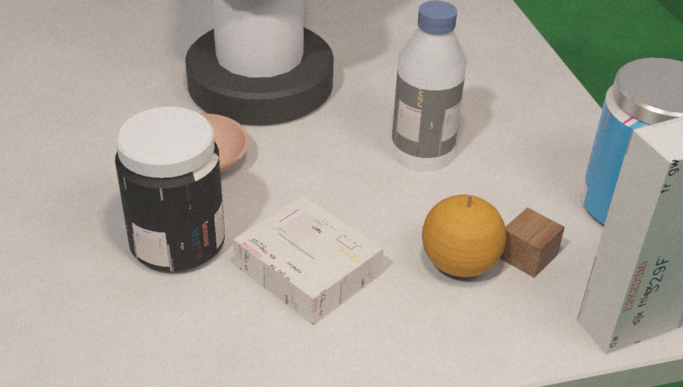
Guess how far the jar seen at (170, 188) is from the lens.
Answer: 0.611 metres
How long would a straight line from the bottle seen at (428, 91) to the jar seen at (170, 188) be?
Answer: 0.227 metres
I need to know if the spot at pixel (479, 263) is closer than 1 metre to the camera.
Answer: yes
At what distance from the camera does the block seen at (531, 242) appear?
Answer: 0.662 metres
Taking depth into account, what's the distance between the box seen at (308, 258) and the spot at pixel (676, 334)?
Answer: 0.266 metres
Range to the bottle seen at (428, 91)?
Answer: 0.716 metres
